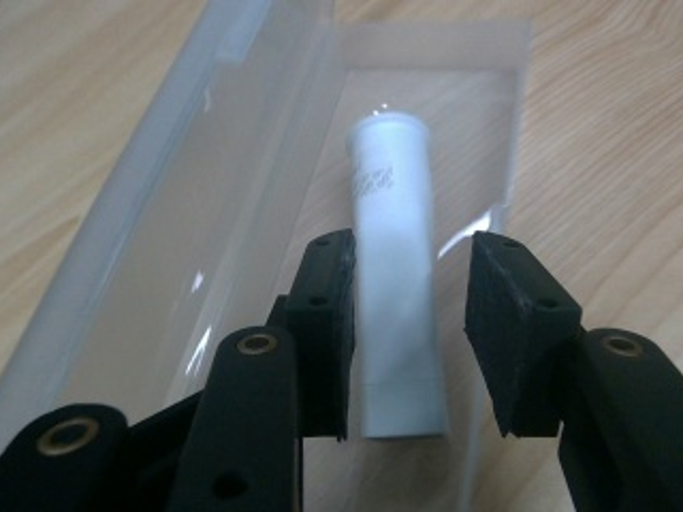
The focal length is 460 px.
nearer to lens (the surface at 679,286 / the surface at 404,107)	The surface at 679,286.
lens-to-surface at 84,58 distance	0.233 m.
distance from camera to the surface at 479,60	0.170 m.
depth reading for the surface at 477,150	0.153 m.
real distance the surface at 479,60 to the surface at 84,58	0.190 m.
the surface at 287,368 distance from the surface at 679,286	0.112 m.
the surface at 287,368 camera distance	0.067 m.
